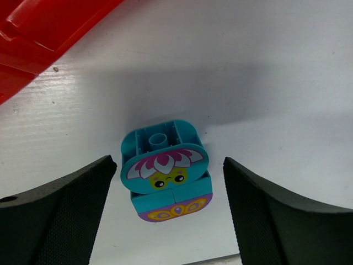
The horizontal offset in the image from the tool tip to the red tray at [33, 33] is 0.048 metres to the left.
